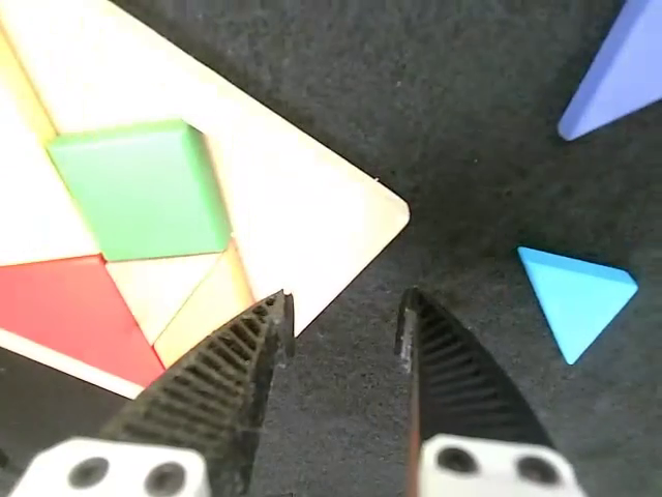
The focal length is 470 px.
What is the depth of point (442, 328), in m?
0.11
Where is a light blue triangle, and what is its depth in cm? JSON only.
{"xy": [574, 295], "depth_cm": 13.7}
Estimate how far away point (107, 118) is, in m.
0.12
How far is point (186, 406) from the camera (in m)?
0.09
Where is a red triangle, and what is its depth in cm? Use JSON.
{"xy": [62, 312], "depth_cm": 15.2}
